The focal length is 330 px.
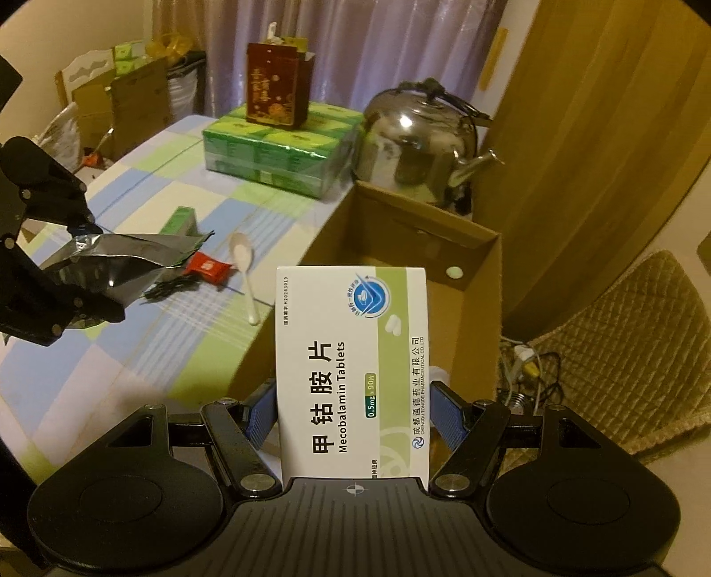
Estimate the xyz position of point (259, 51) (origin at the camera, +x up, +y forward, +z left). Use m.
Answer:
(0.442, 0.428, 0.162)

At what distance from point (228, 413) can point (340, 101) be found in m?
1.623

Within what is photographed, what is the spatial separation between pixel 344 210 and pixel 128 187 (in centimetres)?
48.6

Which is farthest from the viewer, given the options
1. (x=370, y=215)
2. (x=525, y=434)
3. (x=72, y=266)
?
(x=370, y=215)

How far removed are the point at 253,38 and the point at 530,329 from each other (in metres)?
1.684

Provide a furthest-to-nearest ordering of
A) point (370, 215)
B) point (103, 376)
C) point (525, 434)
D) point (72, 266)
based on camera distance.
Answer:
point (370, 215)
point (103, 376)
point (72, 266)
point (525, 434)

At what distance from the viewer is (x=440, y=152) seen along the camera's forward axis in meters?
0.512

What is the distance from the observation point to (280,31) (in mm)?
1067

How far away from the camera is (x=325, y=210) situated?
1.906ft

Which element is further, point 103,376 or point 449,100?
point 449,100

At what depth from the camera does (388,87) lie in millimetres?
1260

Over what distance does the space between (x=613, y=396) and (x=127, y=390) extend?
0.820m

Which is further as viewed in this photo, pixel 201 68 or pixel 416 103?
pixel 201 68

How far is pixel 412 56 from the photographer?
3.614ft

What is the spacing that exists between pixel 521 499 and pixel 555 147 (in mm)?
721

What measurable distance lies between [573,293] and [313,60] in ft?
2.808

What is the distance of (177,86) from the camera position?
3.777 ft

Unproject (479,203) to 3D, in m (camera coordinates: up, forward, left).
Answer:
(0.244, 0.705, -0.289)

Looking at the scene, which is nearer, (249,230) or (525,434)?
(525,434)

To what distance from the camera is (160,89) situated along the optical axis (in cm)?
105.7

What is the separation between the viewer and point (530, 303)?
87.3 centimetres

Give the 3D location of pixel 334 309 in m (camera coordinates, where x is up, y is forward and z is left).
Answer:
(0.000, 0.136, 0.008)

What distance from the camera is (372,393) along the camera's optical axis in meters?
0.133
